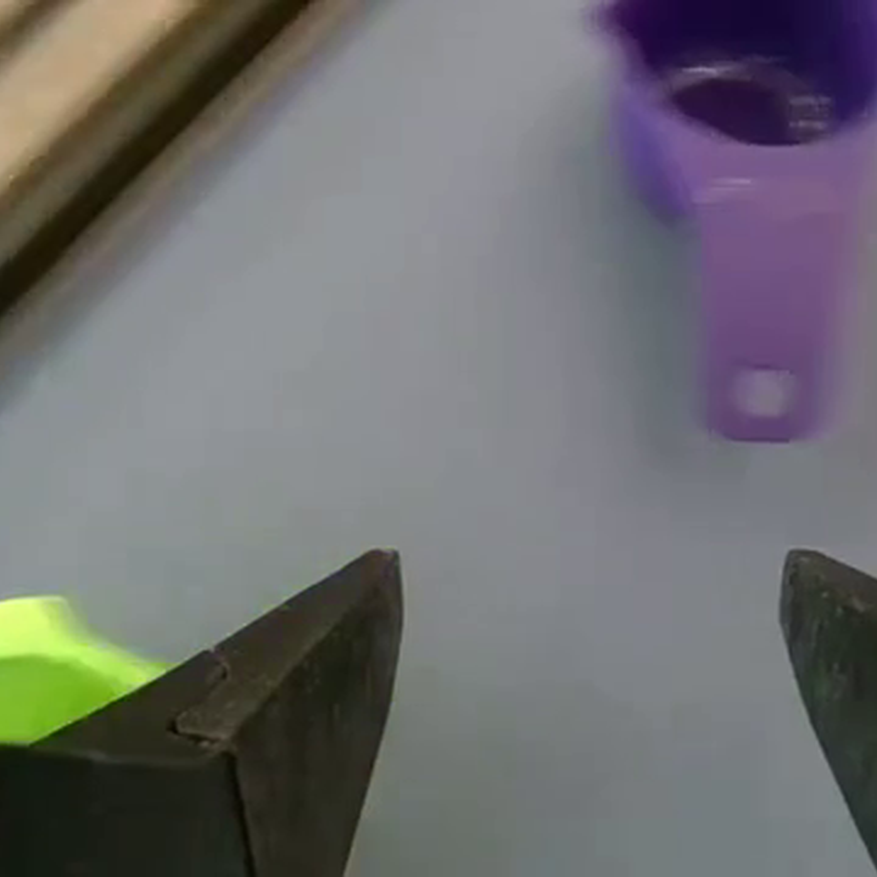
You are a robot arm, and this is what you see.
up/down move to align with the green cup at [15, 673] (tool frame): down 40 millimetres
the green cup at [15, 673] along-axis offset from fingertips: 33 millimetres
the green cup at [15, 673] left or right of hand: left
